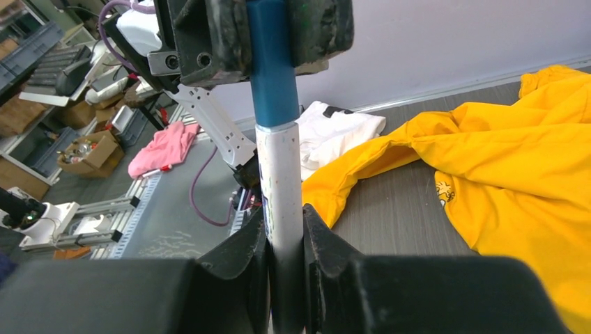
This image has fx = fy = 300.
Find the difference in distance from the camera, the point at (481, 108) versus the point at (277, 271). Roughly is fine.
17 in
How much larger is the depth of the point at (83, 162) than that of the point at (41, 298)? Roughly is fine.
106 in
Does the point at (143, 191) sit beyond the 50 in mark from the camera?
no
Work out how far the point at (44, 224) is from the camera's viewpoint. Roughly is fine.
37 in
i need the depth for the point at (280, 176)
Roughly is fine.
3 in
